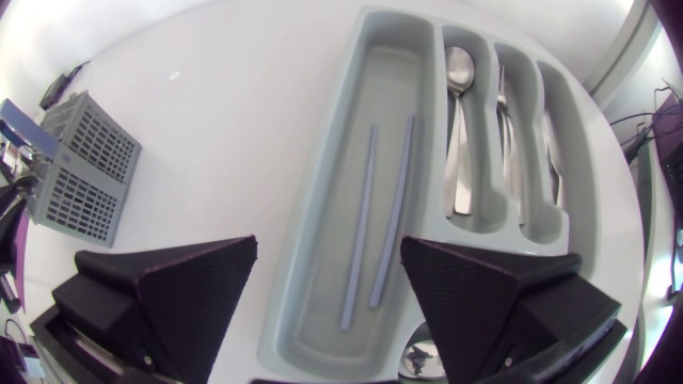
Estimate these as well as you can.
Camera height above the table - 192 mm
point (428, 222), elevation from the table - 46 mm
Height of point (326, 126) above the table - 50 mm
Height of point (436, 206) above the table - 47 mm
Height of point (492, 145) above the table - 24 mm
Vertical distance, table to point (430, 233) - 45 mm
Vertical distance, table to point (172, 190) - 0 mm
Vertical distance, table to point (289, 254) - 41 mm
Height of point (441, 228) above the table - 46 mm
